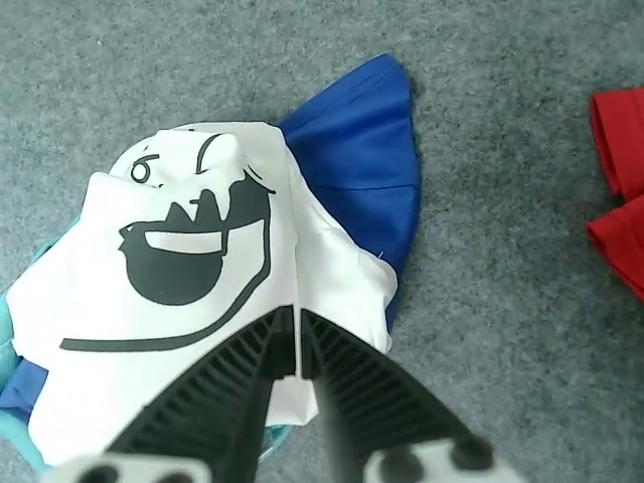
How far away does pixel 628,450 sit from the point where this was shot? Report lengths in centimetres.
23.2 cm
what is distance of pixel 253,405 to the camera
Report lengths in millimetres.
96 mm
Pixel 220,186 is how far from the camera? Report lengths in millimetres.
194 mm
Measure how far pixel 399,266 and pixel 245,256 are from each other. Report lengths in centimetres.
9.9 cm
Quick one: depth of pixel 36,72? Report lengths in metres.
0.345 m
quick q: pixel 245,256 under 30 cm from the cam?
yep
